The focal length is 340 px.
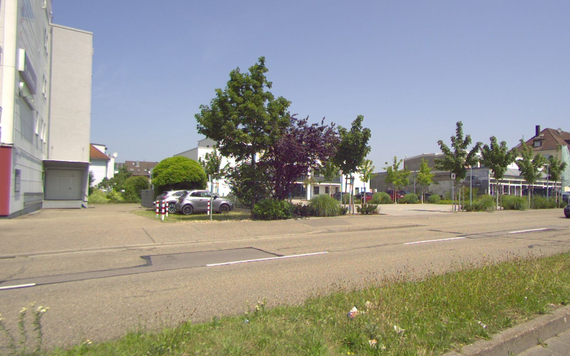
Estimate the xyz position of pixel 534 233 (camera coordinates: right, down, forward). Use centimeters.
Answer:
(907, 194, 1217)

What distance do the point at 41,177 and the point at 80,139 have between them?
167 inches

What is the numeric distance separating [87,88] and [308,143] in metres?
24.5

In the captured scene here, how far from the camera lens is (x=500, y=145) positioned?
85.2 feet

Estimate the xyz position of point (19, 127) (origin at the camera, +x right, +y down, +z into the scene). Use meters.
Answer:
(-13.49, -2.48, 18.08)

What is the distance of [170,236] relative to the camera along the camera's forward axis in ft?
35.4

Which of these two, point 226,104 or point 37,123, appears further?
point 37,123

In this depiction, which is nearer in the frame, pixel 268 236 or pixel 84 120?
pixel 268 236

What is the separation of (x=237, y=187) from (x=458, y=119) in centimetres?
1667

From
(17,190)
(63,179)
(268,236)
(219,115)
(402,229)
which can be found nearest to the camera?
(268,236)

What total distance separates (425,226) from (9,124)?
18.7 m

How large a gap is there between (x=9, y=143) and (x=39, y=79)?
12182mm

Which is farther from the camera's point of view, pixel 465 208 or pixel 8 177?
pixel 465 208

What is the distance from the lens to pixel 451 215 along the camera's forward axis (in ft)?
65.5

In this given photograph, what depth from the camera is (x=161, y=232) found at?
11.4 m

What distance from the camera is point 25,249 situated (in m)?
8.67

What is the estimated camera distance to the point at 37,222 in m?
13.4

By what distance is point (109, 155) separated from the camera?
61653 millimetres

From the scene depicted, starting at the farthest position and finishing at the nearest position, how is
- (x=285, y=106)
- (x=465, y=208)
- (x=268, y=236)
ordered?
(x=465, y=208), (x=285, y=106), (x=268, y=236)

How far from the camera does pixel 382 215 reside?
1870 cm

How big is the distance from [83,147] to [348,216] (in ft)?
81.5

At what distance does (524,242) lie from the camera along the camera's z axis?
10.0m

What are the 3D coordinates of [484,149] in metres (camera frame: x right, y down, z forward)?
(15.53, -2.16, 26.22)
